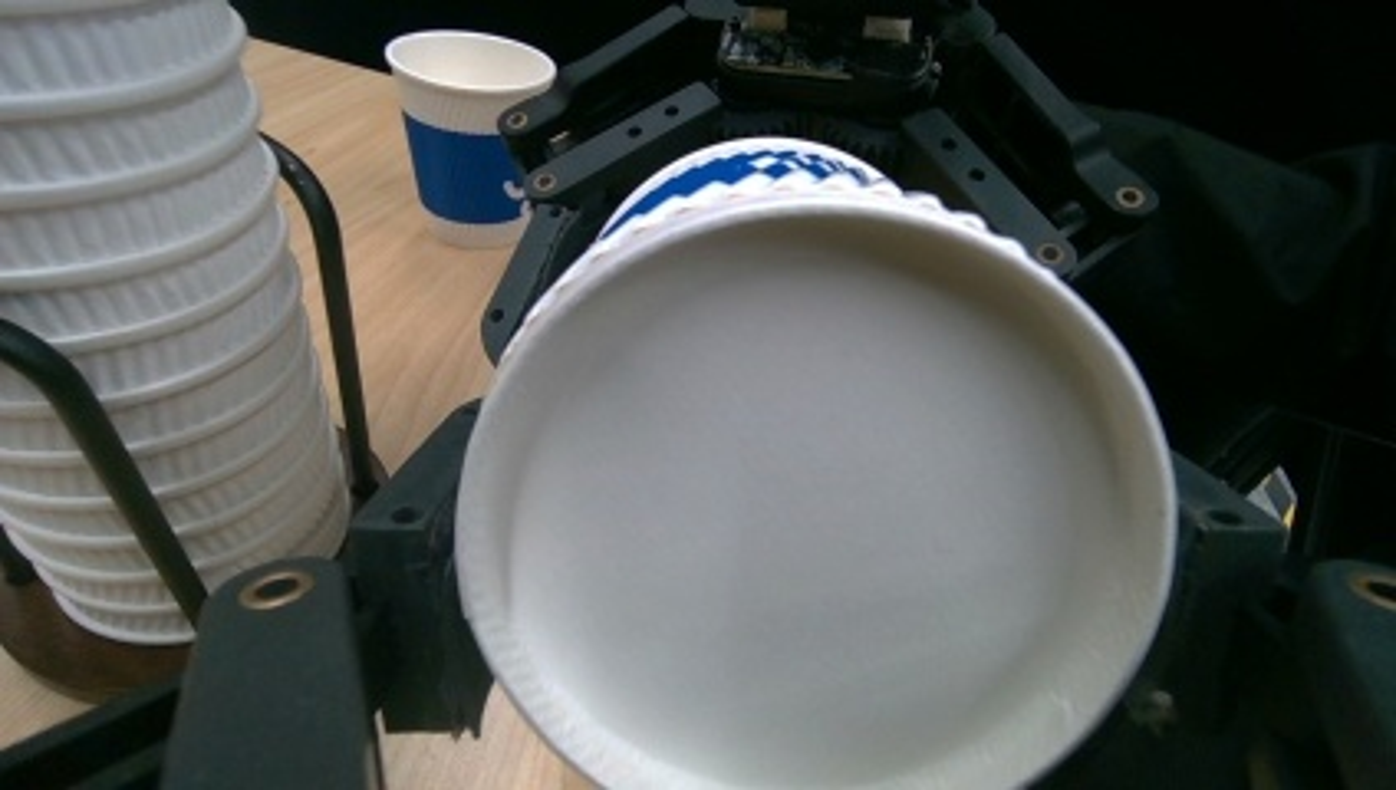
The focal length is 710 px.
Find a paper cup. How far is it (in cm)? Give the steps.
Location: (818, 515)
Edges: (465, 466), (1166, 459)
Size in the image = √((1166 − 465)² + (466 − 459)²) = 701 px
Actual size ≈ 6.6 cm
Distance = focal length × actual size / size in the image = 710 × 6.6 / 701 = 6.7 cm
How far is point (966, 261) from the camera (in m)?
0.064
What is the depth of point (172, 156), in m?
0.128
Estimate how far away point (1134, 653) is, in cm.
6.8
